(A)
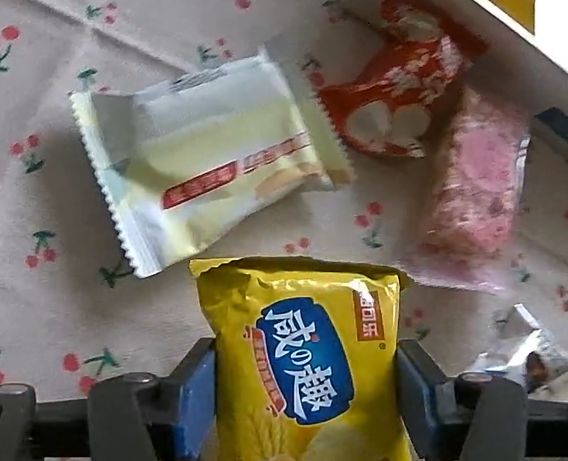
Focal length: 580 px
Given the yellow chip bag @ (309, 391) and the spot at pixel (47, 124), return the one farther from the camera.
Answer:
The spot at pixel (47, 124).
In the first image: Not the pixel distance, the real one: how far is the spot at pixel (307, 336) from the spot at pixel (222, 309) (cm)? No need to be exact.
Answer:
Roughly 2 cm.
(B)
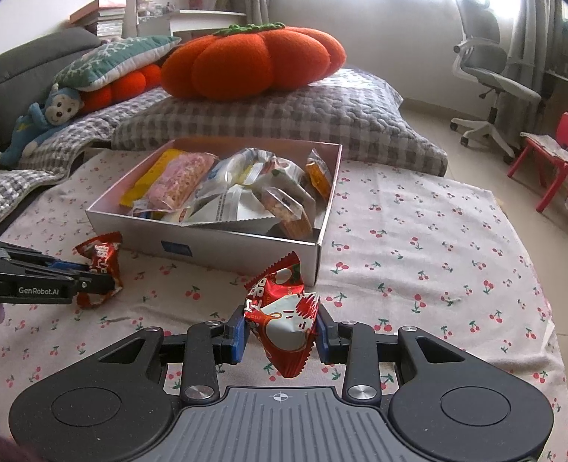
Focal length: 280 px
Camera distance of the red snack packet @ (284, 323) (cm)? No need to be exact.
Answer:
Roughly 12 cm.
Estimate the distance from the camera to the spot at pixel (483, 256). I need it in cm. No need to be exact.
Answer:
Roughly 25 cm.
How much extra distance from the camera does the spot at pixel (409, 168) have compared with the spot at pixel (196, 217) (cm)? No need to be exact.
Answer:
Roughly 17 cm.
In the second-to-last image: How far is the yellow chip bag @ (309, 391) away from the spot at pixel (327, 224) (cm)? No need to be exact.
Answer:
Roughly 10 cm.
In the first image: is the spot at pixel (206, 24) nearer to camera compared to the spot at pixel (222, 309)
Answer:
No.
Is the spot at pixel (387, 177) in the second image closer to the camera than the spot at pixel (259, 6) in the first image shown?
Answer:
No.
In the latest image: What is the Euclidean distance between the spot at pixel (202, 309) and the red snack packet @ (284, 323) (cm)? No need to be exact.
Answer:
Roughly 12 cm.
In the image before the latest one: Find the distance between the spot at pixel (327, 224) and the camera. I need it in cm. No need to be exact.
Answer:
Roughly 21 cm.
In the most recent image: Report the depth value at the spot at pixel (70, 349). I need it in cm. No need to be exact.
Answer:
Roughly 17 cm.
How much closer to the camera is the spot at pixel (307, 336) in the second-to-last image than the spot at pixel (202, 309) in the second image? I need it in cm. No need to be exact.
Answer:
8 cm.
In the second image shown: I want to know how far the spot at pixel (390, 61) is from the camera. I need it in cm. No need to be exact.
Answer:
Roughly 174 cm.
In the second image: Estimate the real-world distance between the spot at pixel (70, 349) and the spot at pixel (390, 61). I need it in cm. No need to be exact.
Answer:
Roughly 233 cm.
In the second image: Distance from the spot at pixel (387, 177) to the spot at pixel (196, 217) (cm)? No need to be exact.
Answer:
Roughly 27 cm.
